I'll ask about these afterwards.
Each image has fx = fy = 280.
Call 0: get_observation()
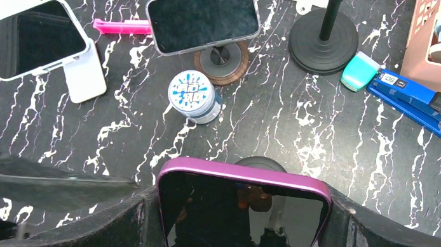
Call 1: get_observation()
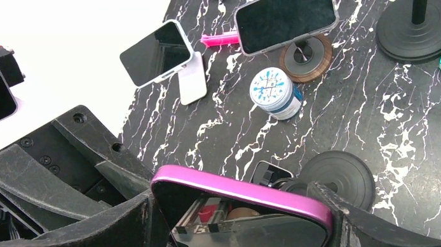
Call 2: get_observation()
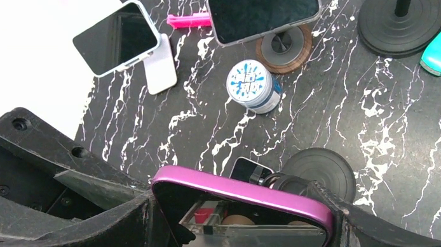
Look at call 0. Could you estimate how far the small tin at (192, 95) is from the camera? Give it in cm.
The small tin at (192, 95) lies at roughly 39.2 cm from the camera.

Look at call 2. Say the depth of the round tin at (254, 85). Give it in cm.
The camera sees the round tin at (254, 85) at a depth of 38.5 cm.

